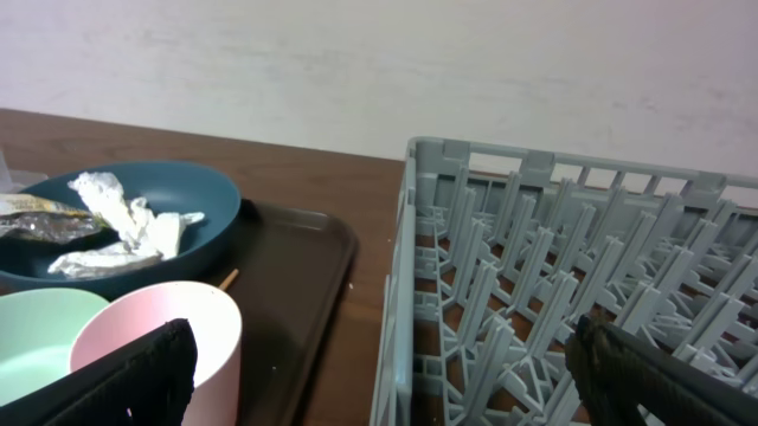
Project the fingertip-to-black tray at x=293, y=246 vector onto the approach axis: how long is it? 27.4 centimetres
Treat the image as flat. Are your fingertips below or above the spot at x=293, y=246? Below
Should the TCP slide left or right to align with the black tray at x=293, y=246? Left
